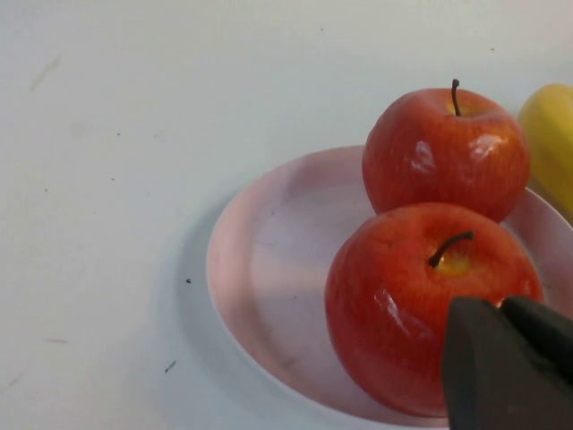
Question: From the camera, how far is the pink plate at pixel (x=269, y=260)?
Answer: 285 millimetres.

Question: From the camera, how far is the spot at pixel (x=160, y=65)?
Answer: 441 millimetres.

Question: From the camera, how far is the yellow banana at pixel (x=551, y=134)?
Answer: 320 millimetres.

